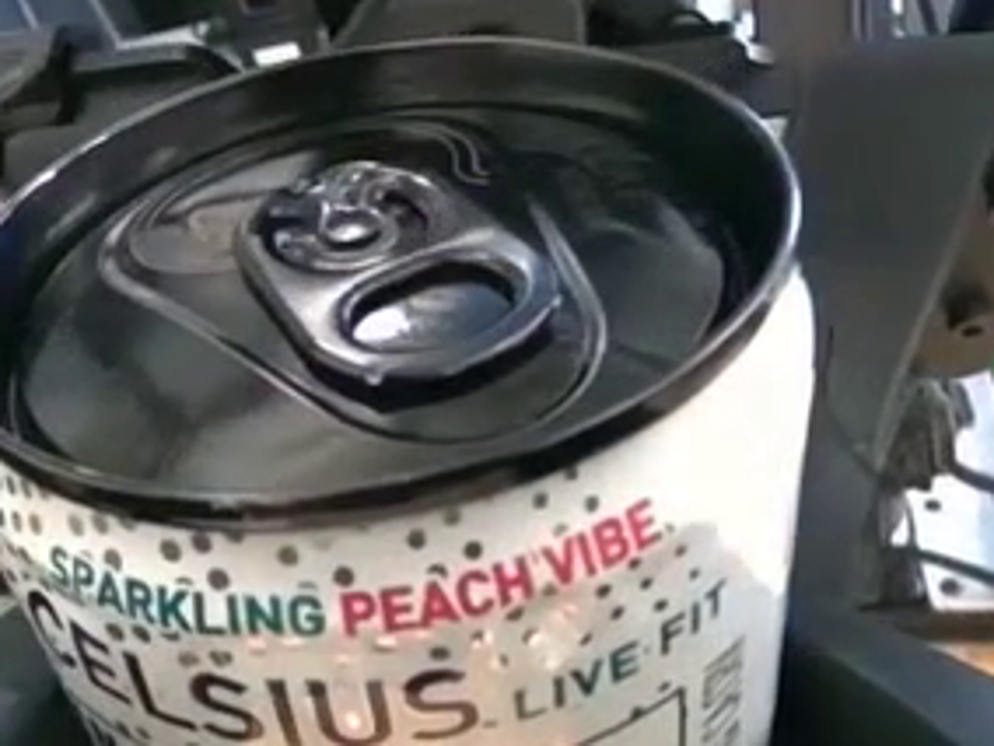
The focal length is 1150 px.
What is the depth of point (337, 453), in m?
0.068
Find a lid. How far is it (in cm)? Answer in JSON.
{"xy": [411, 260], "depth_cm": 7.6}
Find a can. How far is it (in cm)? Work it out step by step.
Pixel: (372, 334)
Endpoints: (1, 553), (789, 553)
Size in the image = 789 - 1 = 788 px
Actual size ≈ 5.0 cm
Depth = focal length * actual size / size in the image = 1150 * 5.0 / 788 = 7.3 cm
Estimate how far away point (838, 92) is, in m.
0.131
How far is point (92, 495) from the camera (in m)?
0.064
